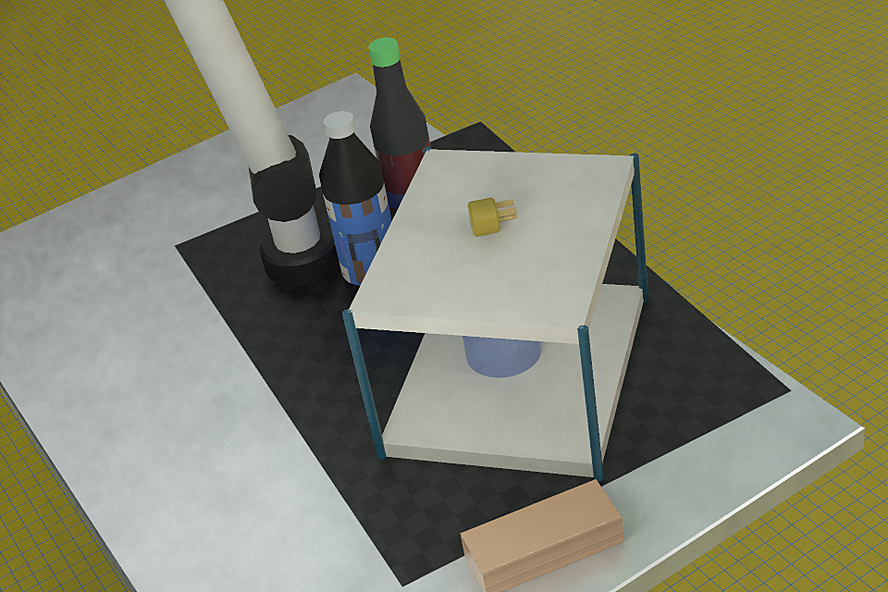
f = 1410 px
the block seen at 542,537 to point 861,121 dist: 1.92 m
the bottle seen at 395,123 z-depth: 1.47 m
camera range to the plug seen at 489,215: 1.24 m
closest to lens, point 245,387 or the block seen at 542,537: The block seen at 542,537
